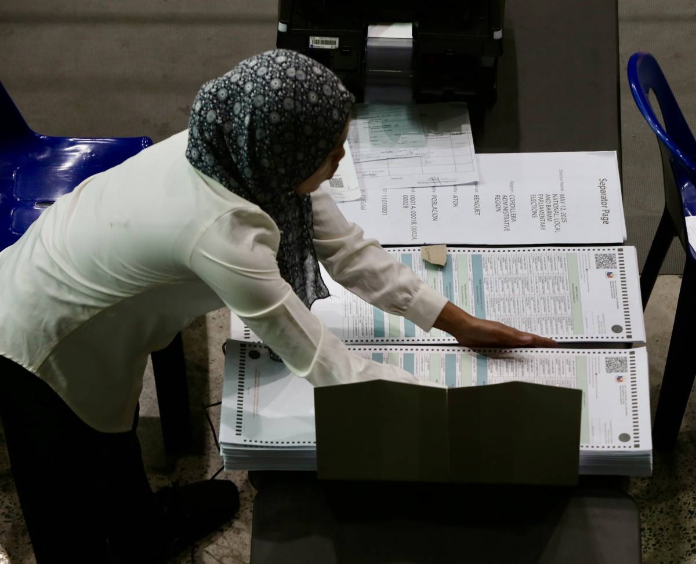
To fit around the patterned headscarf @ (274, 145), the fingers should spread 0.2 m.
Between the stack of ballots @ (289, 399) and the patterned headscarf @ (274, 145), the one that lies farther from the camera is the stack of ballots.
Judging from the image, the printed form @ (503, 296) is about 0.7 m long.
